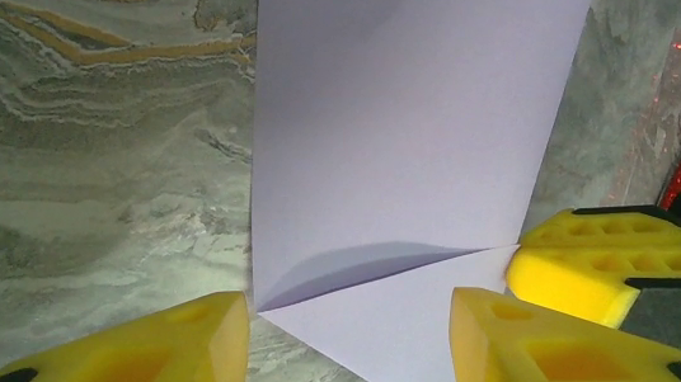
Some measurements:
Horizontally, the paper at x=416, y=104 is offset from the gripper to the right.
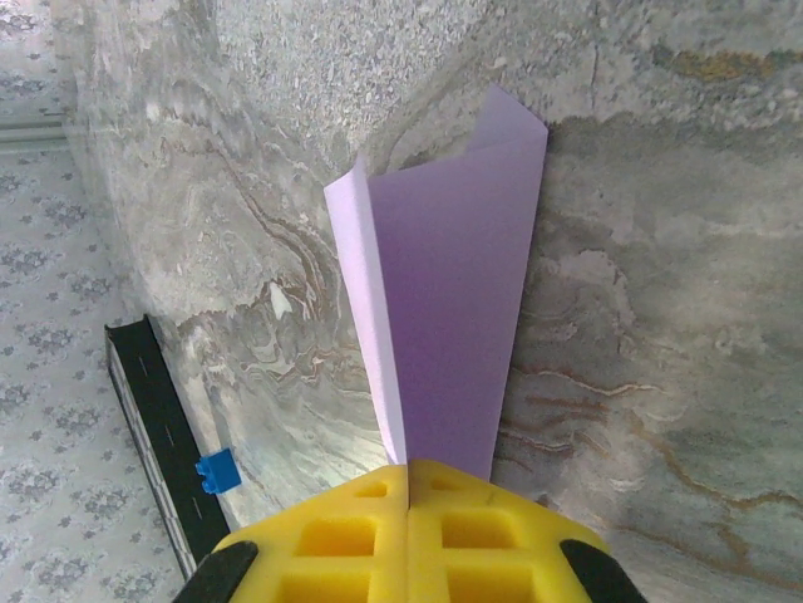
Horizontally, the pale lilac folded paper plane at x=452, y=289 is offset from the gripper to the right.
